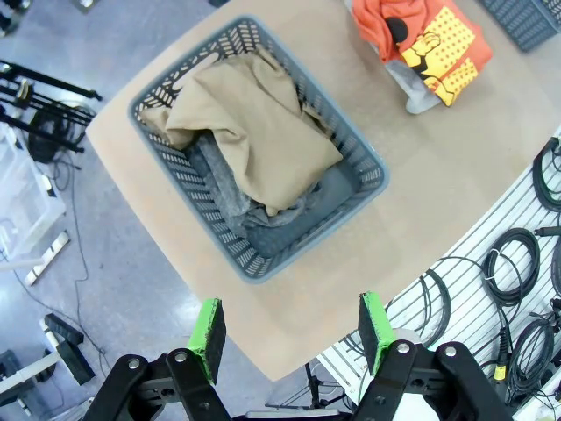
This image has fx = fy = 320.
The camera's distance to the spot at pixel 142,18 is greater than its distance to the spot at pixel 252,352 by 0.90m.
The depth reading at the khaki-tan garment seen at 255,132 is 0.41m.
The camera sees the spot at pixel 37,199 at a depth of 1.42m.
